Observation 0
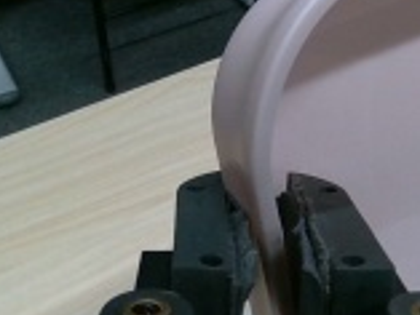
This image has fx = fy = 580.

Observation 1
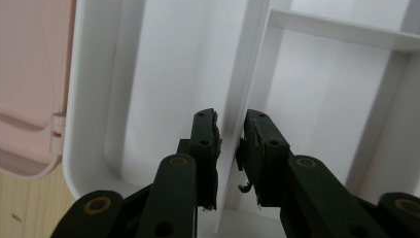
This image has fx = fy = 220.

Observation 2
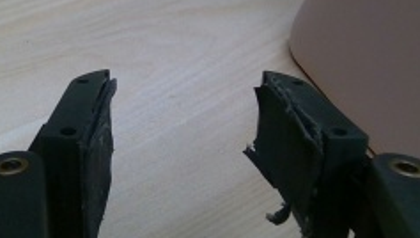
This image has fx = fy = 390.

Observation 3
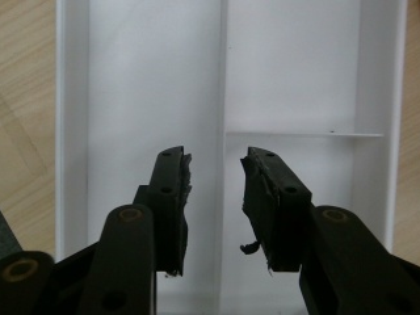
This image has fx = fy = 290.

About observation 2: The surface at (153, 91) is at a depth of 0.18 metres.
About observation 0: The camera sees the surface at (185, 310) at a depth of 0.07 metres.
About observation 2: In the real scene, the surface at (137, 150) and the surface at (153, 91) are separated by 0.03 metres, point to point.
